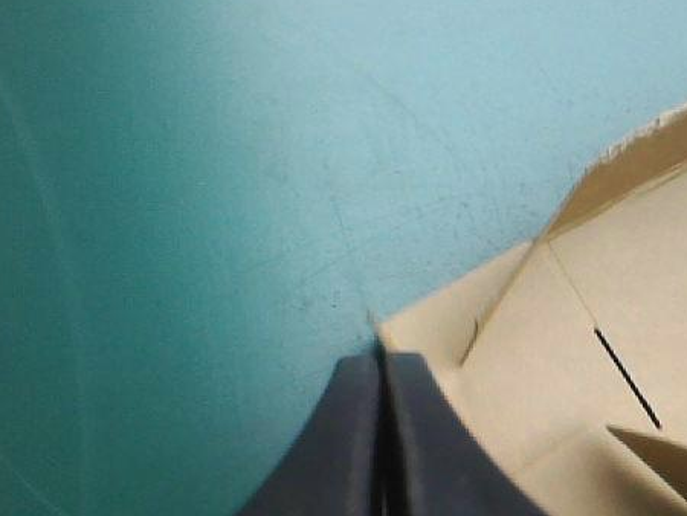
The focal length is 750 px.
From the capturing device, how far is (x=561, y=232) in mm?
428

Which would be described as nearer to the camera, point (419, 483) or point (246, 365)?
point (419, 483)

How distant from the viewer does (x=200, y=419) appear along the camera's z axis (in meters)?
0.41

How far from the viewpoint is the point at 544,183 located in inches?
17.84

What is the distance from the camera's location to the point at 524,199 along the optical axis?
450 mm

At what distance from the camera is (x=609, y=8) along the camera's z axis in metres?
0.49

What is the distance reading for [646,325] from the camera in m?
0.41

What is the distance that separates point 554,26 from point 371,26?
12.1cm

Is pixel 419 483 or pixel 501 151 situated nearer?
pixel 419 483

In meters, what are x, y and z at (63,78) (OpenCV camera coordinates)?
(-0.170, -0.109, 0.462)

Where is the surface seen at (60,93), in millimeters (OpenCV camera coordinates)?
(-170, -99, 458)

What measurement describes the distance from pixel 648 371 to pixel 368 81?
236 mm

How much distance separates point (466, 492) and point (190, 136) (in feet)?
1.31

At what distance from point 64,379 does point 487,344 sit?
225 millimetres

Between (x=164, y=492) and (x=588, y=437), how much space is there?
21.9cm

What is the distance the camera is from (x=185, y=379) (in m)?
0.41

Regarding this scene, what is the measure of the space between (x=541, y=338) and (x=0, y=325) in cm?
29.0

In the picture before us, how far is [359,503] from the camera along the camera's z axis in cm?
7.9

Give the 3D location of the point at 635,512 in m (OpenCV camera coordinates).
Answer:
(0.147, 0.128, 0.387)

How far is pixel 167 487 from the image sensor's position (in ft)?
1.30
